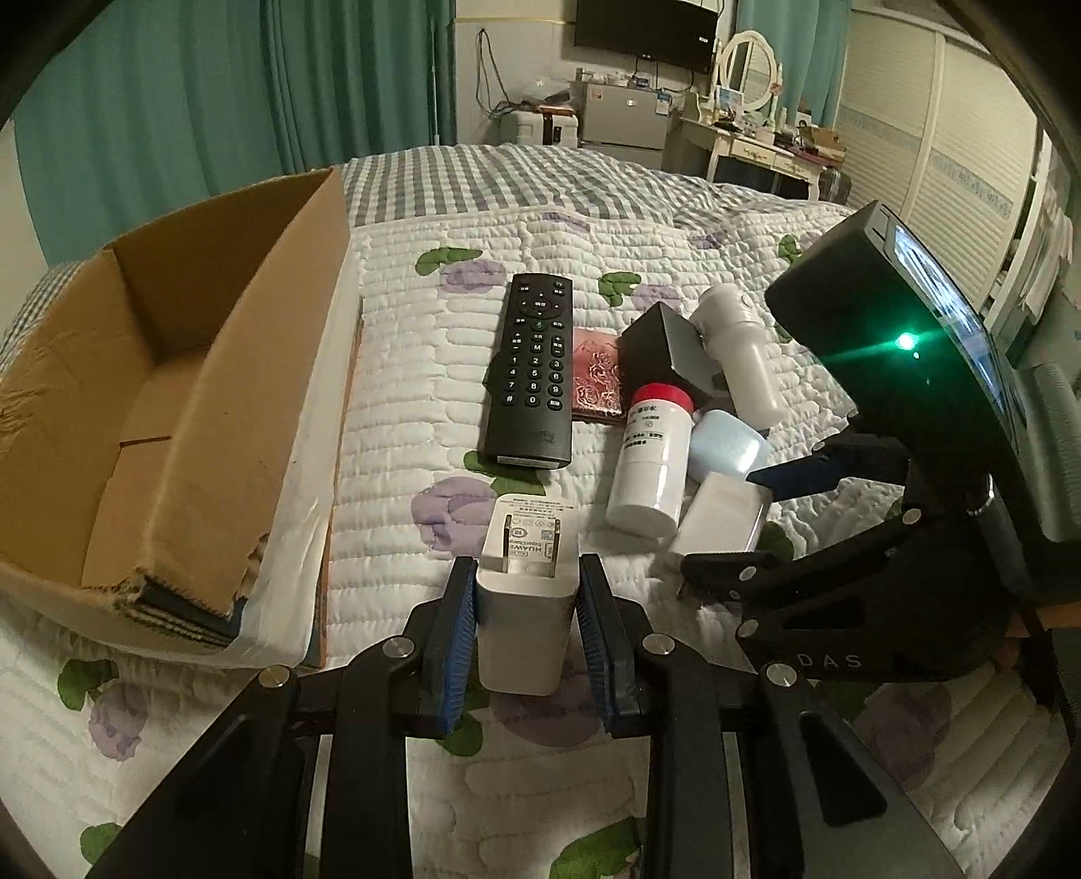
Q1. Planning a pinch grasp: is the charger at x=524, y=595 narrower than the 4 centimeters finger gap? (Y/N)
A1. Y.

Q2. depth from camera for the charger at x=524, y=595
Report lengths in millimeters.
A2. Approximately 101 millimeters.

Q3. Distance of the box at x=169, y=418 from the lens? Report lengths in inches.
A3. Roughly 7.6 inches from the viewpoint.

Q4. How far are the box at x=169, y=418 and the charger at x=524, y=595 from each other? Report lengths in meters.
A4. Roughly 0.249 meters in a straight line.

